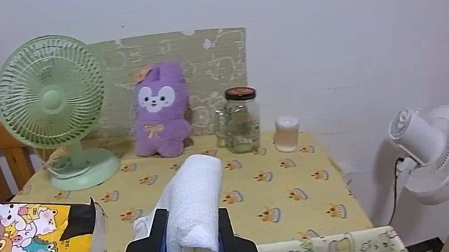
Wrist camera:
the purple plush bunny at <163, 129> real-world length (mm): 227
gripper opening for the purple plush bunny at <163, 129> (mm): 118
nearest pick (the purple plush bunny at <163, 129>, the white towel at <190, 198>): white towel
